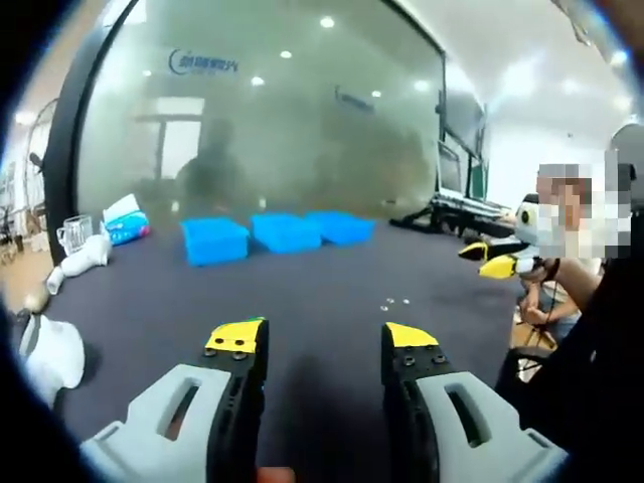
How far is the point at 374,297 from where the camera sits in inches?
11.40

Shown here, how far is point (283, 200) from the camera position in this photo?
0.722m

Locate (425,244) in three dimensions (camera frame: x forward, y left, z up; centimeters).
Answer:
(60.4, -29.4, -2.8)

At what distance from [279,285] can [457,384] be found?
0.920ft

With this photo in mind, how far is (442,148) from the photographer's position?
79.6cm

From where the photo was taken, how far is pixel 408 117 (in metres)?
1.029

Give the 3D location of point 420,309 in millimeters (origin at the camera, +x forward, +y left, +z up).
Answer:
(258, -124, -101)

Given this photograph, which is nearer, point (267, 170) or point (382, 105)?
point (267, 170)

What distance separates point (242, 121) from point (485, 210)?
3.064ft

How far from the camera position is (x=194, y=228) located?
40.8 cm

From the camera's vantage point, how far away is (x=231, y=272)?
326 mm

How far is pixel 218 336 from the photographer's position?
0.077 meters

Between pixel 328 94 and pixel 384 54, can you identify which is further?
pixel 384 54

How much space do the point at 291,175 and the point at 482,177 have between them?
4.276ft

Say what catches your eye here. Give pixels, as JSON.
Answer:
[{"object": "tissue pack", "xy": [126, 220]}]

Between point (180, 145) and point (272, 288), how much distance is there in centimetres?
50.3

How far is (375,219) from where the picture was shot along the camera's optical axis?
3.159 feet

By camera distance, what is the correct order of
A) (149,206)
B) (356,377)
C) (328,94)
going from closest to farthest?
(356,377) < (149,206) < (328,94)
